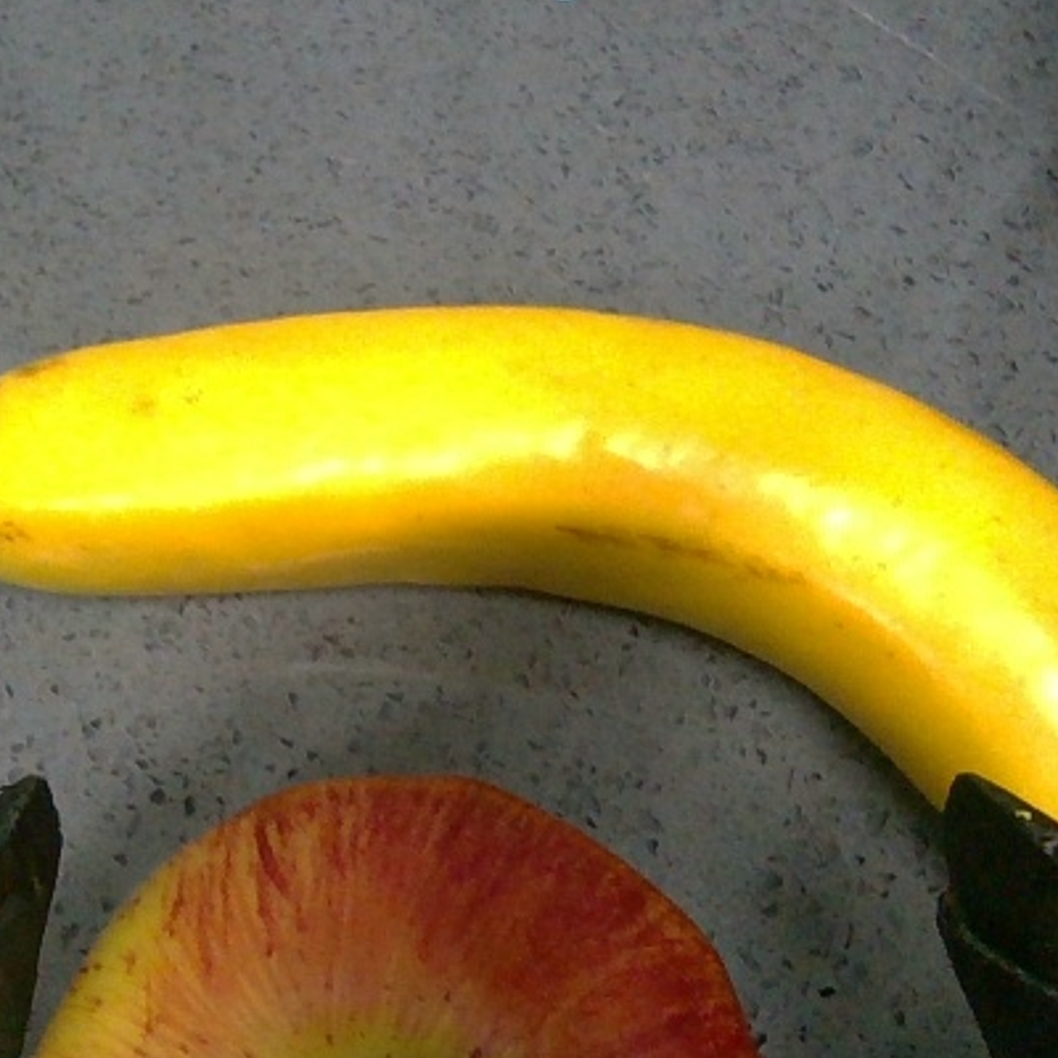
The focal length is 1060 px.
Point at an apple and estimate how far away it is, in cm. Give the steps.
Position in the image: (413, 1011)
Endpoints: (75, 983), (731, 983)
Apparent size = 731 − 75 = 656 px
Physical size ≈ 5.6 cm
Distance from the camera = focal length × physical size ÷ apparent size = 1060 × 5.6 ÷ 656 = 9.0 cm
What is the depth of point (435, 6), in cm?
24.0
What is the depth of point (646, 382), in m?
0.138
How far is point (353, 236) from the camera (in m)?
0.207
